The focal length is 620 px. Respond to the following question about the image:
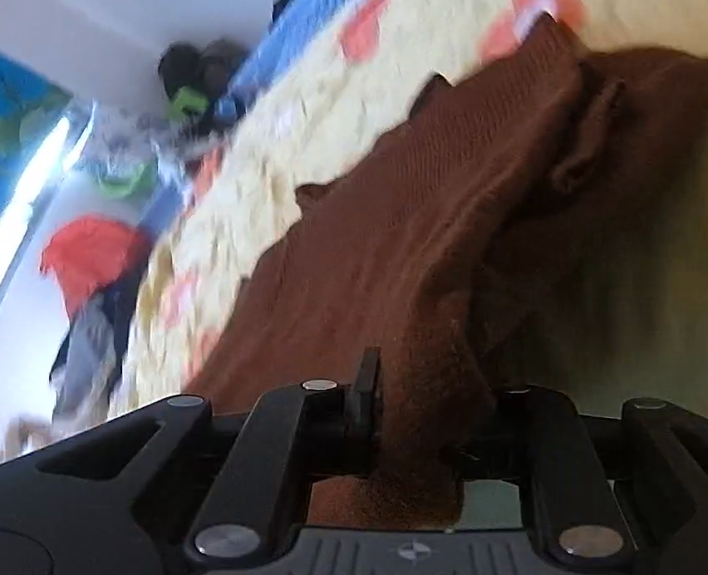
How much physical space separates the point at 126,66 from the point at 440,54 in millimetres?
2888

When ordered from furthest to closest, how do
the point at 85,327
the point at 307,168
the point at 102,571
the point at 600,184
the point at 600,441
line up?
the point at 85,327, the point at 307,168, the point at 600,184, the point at 600,441, the point at 102,571

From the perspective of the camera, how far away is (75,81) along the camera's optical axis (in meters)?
2.638

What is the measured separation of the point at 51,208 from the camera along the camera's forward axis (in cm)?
239.8

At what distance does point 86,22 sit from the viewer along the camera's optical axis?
2.764 m

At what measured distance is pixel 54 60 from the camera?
259.8cm

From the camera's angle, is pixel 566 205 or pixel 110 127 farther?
pixel 110 127

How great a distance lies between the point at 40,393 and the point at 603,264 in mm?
2472

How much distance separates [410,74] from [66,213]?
7.754 feet

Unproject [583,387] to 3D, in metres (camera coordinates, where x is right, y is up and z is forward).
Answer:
(0.071, -0.033, 0.185)

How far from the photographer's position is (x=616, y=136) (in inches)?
6.42

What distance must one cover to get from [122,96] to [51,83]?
0.373 m

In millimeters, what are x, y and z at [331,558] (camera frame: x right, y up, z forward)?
(-3, -27, 59)

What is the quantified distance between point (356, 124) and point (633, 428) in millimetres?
424

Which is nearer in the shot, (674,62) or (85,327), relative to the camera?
(674,62)

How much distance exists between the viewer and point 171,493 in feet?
0.248

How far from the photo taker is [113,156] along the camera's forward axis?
245.0cm

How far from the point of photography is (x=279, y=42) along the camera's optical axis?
1.075m

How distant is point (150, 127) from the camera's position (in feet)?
8.472

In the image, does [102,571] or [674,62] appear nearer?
[102,571]

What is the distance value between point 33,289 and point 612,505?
102.81 inches

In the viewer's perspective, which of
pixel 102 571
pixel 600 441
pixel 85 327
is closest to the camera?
pixel 102 571

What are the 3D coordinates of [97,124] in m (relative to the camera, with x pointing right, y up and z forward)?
(-1.144, 0.685, 2.512)
